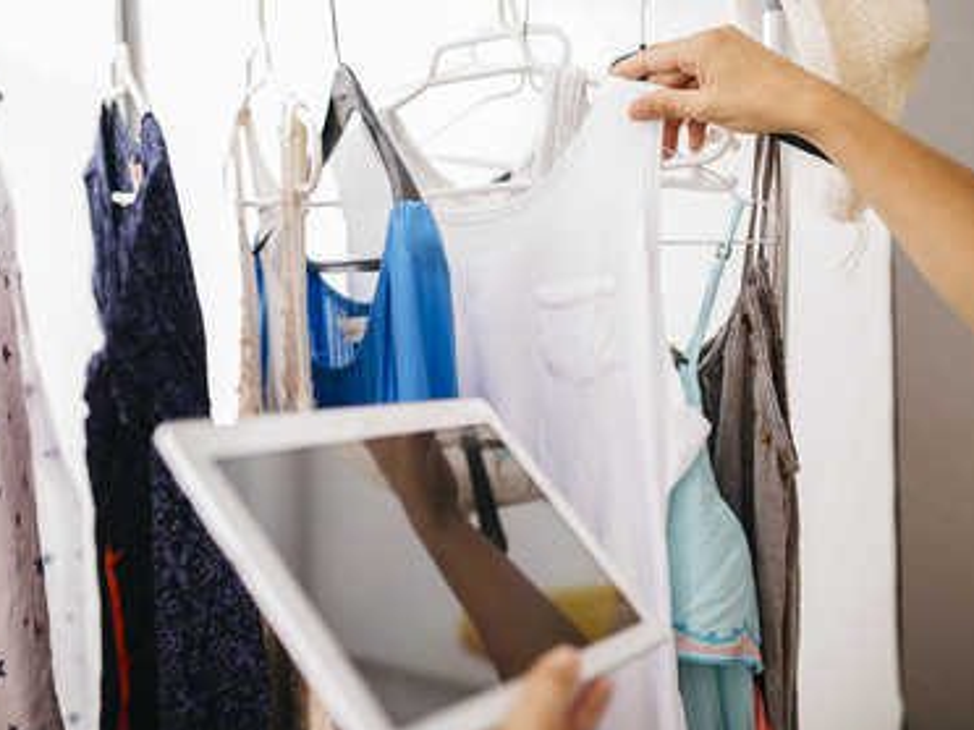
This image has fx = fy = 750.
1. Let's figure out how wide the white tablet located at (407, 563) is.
About 17.1 centimetres.
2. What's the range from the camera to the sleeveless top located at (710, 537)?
64.0 centimetres or so.
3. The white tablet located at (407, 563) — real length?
Maybe 25.8 centimetres.
